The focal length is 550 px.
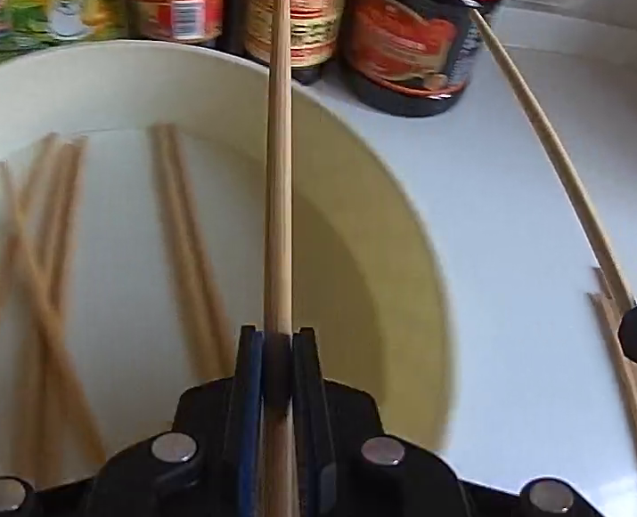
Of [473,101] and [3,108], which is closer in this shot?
[3,108]

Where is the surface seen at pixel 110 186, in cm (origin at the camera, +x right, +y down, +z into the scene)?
(-11.0, -3.7, 27.3)

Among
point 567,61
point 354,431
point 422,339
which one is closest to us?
point 354,431

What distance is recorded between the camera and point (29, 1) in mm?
305

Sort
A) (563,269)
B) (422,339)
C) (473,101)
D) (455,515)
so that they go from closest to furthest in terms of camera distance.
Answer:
1. (455,515)
2. (422,339)
3. (563,269)
4. (473,101)

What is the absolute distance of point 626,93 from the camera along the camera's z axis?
443 millimetres

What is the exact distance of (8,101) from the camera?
24.8cm

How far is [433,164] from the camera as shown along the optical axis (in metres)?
0.353

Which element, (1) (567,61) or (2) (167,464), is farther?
(1) (567,61)

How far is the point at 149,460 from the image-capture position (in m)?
0.075

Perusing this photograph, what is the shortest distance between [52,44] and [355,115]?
8.73 inches

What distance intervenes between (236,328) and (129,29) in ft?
0.787

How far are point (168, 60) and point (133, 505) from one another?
0.805 feet

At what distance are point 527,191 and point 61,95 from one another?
0.990 ft

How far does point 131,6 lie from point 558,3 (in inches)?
14.04

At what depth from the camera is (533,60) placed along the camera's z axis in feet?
1.439

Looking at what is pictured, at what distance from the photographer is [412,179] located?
343 mm

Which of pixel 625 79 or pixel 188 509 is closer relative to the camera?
pixel 188 509

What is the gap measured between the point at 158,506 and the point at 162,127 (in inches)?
10.14

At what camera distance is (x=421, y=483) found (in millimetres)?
74

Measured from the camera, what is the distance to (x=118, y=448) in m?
0.209

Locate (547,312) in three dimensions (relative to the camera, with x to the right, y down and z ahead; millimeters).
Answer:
(137, 35, 307)

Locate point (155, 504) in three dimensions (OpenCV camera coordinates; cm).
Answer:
(-2.1, 3.4, 6.7)
